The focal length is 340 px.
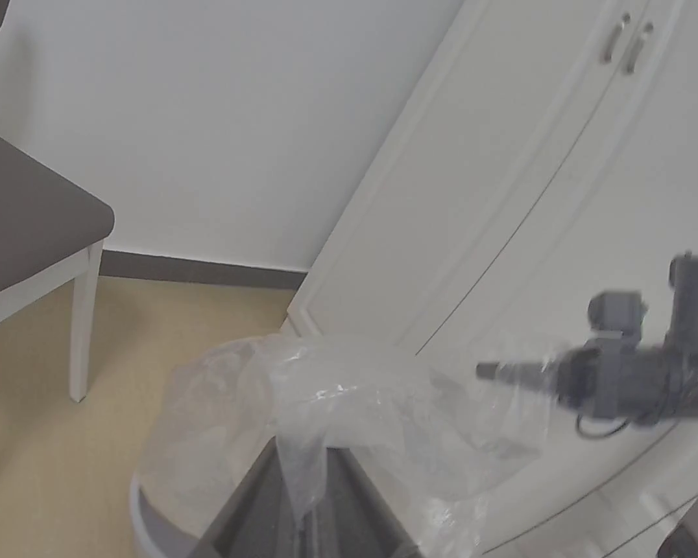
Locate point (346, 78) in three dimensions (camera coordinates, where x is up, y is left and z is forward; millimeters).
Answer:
(550, -4, 835)

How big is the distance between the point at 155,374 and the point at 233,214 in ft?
1.632

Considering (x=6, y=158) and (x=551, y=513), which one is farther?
(x=551, y=513)

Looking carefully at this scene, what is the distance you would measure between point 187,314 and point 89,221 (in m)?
0.606

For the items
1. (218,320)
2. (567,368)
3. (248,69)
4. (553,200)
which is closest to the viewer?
(567,368)

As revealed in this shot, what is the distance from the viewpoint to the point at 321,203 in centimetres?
109.2

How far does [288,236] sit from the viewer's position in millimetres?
1107

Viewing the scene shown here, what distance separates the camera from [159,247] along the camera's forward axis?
86.1cm

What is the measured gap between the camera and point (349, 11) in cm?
70.4

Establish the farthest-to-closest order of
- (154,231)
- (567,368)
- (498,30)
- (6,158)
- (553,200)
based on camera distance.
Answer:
(154,231)
(498,30)
(553,200)
(6,158)
(567,368)

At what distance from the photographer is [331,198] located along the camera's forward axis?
1103 millimetres

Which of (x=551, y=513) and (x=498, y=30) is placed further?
(x=498, y=30)

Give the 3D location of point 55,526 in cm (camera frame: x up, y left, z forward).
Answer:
(-41.1, 44.7, 33.5)

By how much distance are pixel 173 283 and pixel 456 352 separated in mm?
825

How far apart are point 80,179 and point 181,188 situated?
0.259m

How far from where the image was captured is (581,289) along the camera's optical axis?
1.595 feet

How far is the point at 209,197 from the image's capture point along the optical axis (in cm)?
85.4

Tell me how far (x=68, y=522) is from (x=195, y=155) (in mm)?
826

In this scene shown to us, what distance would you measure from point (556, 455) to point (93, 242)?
755mm

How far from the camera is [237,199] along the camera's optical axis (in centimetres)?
90.4

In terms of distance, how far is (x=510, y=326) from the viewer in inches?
22.26

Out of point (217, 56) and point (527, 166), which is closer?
point (527, 166)

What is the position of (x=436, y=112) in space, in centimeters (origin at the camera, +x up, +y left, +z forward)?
(36.6, -20.1, 69.1)
